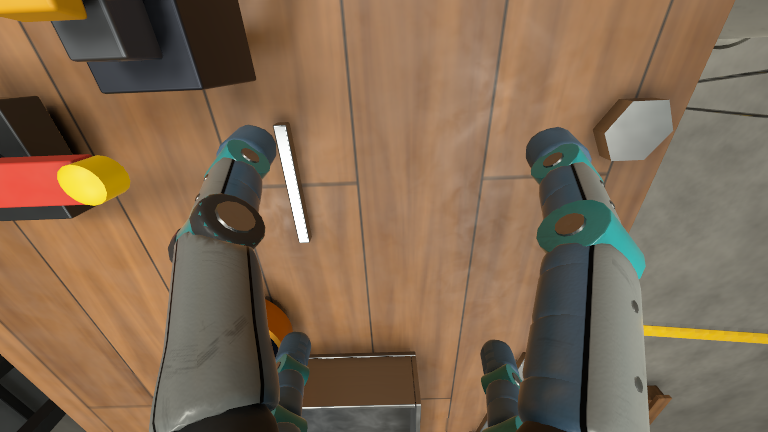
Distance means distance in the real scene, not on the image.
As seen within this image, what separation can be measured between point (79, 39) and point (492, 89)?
285 millimetres

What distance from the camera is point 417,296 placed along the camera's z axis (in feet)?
1.323

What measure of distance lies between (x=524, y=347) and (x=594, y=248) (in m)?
0.497

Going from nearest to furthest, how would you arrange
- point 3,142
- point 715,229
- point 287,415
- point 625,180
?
point 287,415 → point 3,142 → point 625,180 → point 715,229

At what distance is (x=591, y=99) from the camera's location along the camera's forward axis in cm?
27.6

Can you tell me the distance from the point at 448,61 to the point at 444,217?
0.166m

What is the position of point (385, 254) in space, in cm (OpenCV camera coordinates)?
(0.2, 5.0, 36.7)

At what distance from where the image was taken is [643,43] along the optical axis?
25.3 centimetres

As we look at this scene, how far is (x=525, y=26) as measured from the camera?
246mm

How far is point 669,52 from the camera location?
0.257m

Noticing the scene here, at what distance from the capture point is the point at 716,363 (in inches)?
75.63

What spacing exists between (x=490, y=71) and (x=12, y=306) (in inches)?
27.98

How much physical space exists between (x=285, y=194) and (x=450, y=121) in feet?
0.652

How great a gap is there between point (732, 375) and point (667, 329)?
2.861 ft

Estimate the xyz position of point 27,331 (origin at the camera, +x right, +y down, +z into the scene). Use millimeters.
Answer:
(-554, 179, 436)

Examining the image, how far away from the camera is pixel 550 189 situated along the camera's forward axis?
2.83 inches

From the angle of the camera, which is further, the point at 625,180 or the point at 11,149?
the point at 625,180

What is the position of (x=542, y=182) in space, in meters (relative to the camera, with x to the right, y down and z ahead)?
(0.044, -0.009, 0.078)

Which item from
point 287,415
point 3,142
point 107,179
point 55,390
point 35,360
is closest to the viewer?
point 287,415

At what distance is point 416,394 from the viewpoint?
0.403m

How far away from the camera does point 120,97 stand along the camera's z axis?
27.3 cm

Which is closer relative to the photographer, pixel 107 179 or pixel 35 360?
pixel 107 179

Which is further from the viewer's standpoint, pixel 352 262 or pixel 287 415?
pixel 352 262
